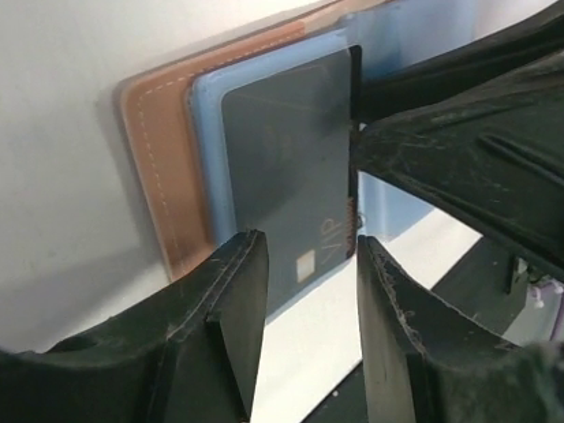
> Going by depth from the camera, is the spot at pixel (261, 119) the nearer one relative to the spot at pixel (299, 243)?
Yep.
> Going by depth from the camera, is the spot at pixel (27, 347) the nearer one relative to the spot at pixel (230, 296)?
Nope.
> Going by depth from the camera, is the spot at pixel (161, 124) the nearer one relative to the spot at pixel (279, 378)?
Yep.
> Along the viewing direction, how far away is the spot at pixel (135, 334)?
8.0 cm.
> Determine the distance from the spot at pixel (261, 119) to the spot at pixel (230, 296).
6.7 cm.
